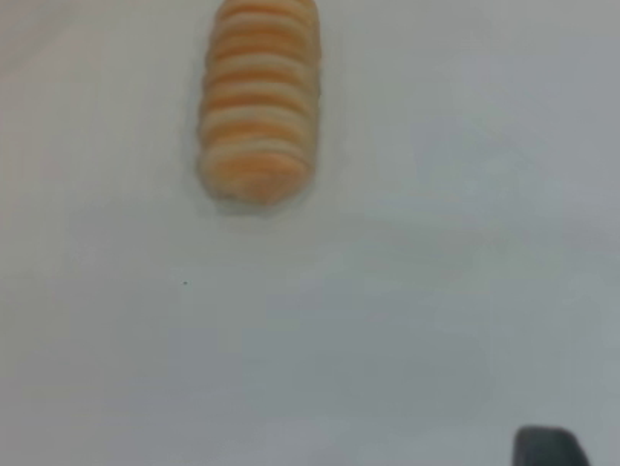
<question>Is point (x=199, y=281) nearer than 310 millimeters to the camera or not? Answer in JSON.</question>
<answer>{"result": false}</answer>
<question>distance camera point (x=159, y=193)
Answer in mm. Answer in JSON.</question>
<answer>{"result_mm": 508}</answer>
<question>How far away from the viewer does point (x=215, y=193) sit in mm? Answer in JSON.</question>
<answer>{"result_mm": 509}</answer>
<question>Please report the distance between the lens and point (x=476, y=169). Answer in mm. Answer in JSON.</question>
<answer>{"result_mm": 522}</answer>
